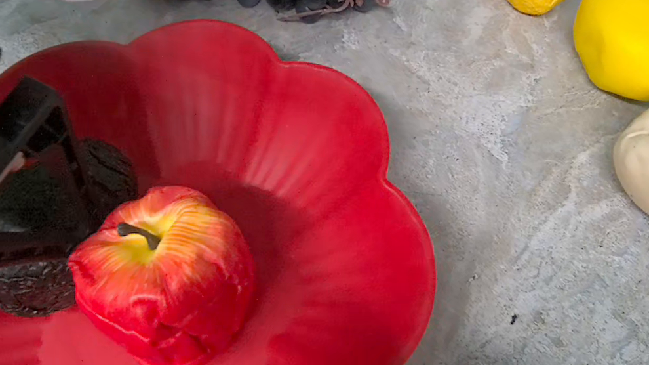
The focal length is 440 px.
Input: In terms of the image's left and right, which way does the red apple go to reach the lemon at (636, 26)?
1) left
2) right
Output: 2)
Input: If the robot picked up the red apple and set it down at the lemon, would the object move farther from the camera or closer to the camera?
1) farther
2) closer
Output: 1)
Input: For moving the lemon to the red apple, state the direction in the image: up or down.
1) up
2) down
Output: 2)
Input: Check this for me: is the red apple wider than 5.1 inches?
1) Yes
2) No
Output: 2)
